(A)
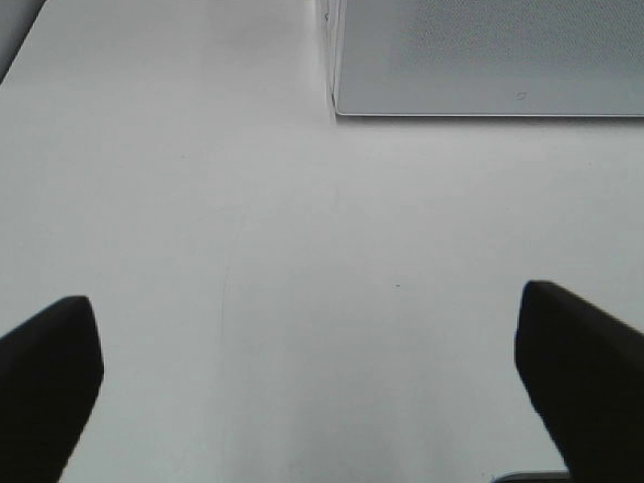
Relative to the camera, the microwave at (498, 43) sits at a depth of 47 centimeters.
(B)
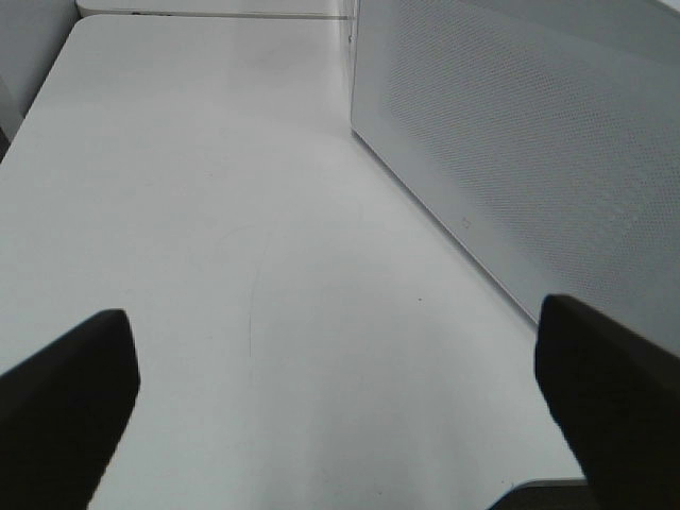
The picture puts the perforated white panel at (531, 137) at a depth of 33 centimeters.
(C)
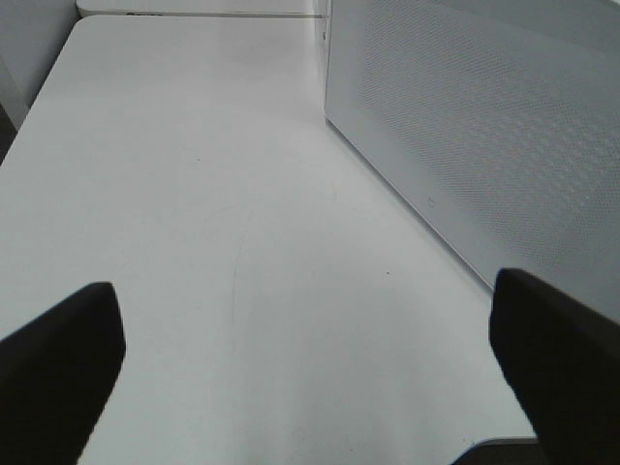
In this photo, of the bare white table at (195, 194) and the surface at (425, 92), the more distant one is the bare white table at (195, 194).
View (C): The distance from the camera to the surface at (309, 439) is 34 centimeters.
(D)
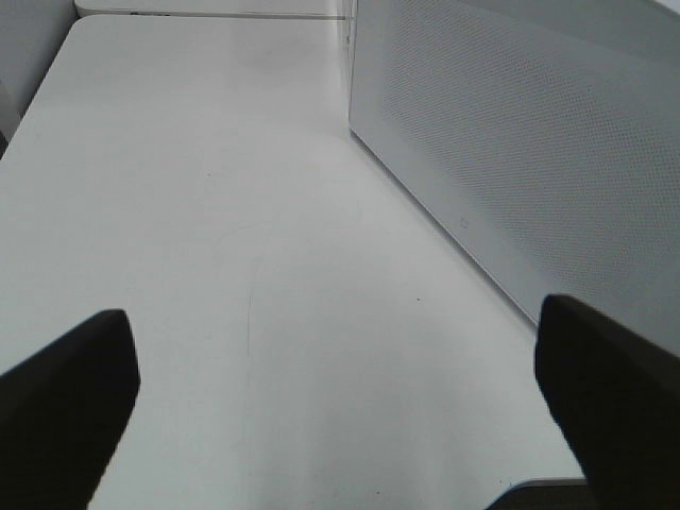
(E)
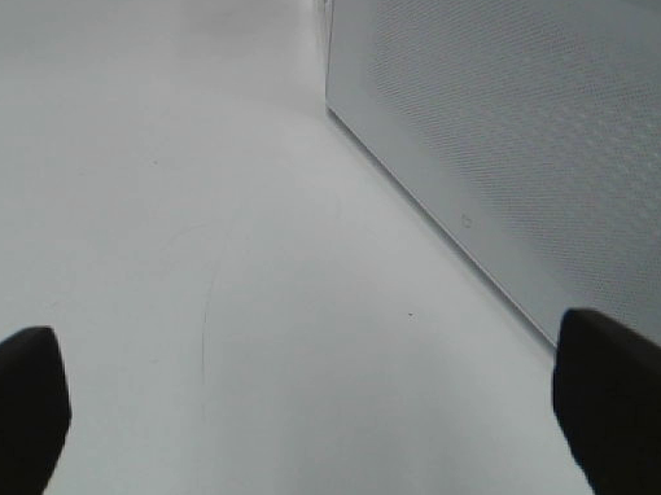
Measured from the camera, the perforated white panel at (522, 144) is 36 centimeters away.
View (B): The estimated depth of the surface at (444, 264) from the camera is 44 centimeters.
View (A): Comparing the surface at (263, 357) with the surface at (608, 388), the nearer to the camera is the surface at (608, 388).
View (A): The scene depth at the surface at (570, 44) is 47 centimeters.
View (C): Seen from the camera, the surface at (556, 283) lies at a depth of 35 centimeters.
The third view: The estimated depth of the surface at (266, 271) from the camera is 43 centimeters.
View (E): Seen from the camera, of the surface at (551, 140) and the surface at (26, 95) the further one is the surface at (26, 95).
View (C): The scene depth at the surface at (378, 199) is 49 centimeters.
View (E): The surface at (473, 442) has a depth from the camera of 37 centimeters.
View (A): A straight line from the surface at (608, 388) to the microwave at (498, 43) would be 44 centimeters long.
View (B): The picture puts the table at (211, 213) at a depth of 47 centimeters.
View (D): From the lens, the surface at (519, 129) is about 34 centimeters away.
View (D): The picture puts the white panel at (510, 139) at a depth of 35 centimeters.
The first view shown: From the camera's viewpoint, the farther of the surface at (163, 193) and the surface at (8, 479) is the surface at (163, 193).
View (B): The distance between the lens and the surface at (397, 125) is 46 centimeters.
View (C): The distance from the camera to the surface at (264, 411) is 35 centimeters.
